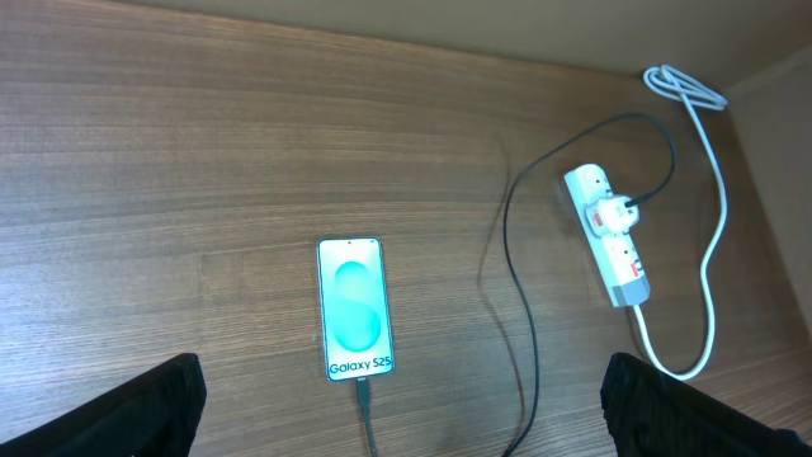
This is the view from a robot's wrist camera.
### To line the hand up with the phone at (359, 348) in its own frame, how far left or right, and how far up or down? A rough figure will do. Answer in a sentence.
It's 2 in left and 9 in down.

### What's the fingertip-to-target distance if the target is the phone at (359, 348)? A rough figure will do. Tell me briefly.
About 14 in from the phone.

